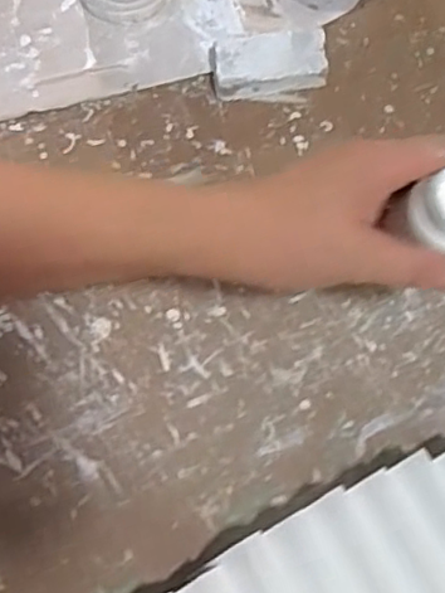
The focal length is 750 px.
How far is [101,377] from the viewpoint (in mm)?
417

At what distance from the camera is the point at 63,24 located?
0.503m

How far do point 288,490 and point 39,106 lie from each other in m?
0.277

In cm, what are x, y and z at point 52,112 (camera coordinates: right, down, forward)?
(-11.0, -11.8, 47.6)

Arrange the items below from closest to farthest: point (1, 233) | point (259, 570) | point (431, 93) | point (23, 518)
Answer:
1. point (1, 233)
2. point (259, 570)
3. point (23, 518)
4. point (431, 93)

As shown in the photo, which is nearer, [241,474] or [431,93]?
[241,474]

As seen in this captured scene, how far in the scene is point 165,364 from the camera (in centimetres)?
42.1

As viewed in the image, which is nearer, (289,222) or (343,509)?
(289,222)

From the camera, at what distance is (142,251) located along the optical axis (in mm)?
321

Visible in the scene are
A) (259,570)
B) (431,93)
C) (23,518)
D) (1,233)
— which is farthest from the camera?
(431,93)

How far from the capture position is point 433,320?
1.412ft

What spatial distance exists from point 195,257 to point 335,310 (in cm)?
13.3

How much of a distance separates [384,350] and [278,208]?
143mm

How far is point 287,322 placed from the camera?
0.429 m

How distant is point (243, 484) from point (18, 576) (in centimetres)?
11.6

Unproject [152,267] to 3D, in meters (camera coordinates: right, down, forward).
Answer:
(-0.030, -0.013, 0.332)

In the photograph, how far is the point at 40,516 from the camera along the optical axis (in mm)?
393

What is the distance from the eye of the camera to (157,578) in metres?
0.384

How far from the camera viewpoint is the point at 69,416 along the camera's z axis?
41.0cm

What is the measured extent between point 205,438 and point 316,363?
72 mm

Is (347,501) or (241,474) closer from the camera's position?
(347,501)

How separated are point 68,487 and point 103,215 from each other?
0.160 meters

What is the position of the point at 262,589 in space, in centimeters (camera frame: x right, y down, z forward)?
(1.7, 12.7, 35.1)
